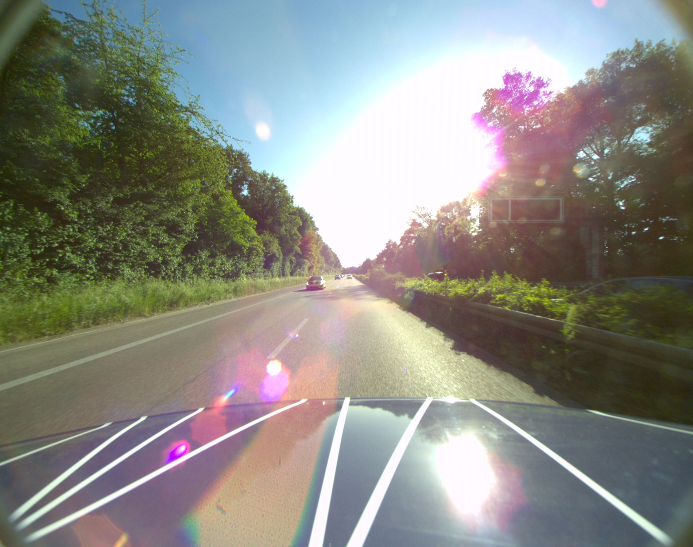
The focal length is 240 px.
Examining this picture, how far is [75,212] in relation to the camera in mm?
10924

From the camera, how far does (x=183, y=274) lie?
682 inches

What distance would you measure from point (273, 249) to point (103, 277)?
21.9 metres

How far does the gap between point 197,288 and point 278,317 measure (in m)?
9.77

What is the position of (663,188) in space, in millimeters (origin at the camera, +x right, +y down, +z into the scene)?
(18563, -5160, 14300)

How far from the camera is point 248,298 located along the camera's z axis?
1850cm

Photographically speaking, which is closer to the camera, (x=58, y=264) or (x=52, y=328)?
(x=52, y=328)

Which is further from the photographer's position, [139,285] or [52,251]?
[139,285]

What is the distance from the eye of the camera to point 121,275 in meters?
12.5

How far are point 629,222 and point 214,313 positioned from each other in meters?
27.8

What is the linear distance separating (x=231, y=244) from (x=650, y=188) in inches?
1314

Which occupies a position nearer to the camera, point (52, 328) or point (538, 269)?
point (52, 328)

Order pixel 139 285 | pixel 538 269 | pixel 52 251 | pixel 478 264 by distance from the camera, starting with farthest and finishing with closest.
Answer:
1. pixel 478 264
2. pixel 538 269
3. pixel 139 285
4. pixel 52 251

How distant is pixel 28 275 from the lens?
933cm

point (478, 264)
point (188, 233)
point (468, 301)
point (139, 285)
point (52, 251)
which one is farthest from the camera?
point (478, 264)

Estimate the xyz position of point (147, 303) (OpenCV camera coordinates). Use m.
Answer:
(-8.22, 1.10, 10.01)

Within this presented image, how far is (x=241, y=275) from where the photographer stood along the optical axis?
25.4 meters

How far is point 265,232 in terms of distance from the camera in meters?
39.6

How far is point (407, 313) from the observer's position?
9955 millimetres

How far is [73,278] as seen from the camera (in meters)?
10.5

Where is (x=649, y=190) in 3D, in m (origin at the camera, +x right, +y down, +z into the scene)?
(20.20, -5.73, 16.28)

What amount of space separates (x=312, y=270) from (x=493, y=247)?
5208cm

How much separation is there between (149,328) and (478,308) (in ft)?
33.9
